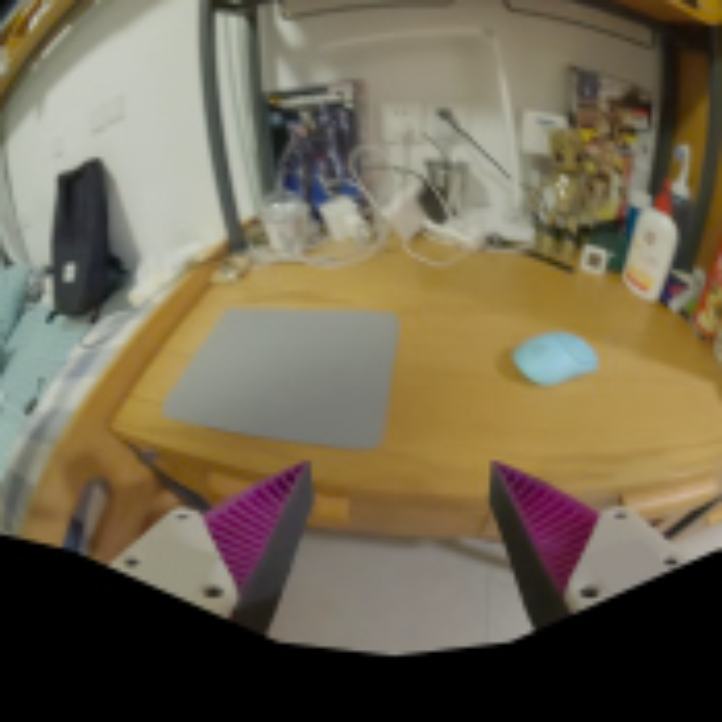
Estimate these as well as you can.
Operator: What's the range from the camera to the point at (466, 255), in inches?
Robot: 23.4in
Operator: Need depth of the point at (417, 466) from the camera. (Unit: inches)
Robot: 12.5in
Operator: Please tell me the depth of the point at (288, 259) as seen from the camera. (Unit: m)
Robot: 0.631m
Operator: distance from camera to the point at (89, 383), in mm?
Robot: 462mm
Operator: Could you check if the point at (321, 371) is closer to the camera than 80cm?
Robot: Yes
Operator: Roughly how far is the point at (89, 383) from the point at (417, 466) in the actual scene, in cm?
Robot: 51.7cm
